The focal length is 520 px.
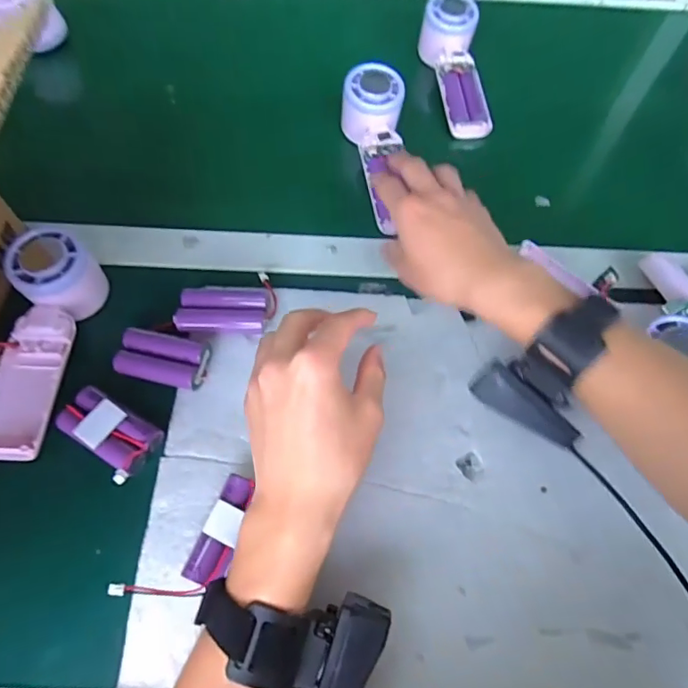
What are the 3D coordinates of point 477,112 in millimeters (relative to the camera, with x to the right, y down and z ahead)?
(135, -235, 521)

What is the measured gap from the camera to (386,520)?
34.0 cm

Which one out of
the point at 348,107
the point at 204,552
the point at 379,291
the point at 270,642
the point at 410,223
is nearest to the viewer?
the point at 270,642

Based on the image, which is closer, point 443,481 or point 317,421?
point 317,421

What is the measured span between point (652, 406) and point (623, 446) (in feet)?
0.113

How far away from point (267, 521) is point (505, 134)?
738mm

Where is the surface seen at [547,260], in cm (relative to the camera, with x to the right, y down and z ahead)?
(16.4, -6.7, 41.7)

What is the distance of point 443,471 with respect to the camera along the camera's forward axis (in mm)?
359

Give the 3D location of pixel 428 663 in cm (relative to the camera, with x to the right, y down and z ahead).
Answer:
(4.9, 18.7, 30.6)

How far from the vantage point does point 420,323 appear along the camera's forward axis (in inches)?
16.17

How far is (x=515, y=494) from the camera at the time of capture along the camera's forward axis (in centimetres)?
35.6

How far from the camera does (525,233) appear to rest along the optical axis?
930 mm

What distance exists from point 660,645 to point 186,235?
0.448 meters

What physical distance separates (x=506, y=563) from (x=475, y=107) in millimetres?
426

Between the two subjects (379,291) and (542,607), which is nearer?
(542,607)

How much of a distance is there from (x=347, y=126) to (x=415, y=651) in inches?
17.09

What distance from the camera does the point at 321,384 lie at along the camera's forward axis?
10.95 inches

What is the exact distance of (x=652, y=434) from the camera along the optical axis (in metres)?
0.287

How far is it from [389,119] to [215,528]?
390mm

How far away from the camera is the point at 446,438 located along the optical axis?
0.372m

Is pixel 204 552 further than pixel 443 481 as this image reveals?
No

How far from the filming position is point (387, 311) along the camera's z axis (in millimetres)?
411

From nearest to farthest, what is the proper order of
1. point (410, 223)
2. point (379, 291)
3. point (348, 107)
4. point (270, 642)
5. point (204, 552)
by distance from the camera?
point (270, 642) → point (204, 552) → point (410, 223) → point (379, 291) → point (348, 107)
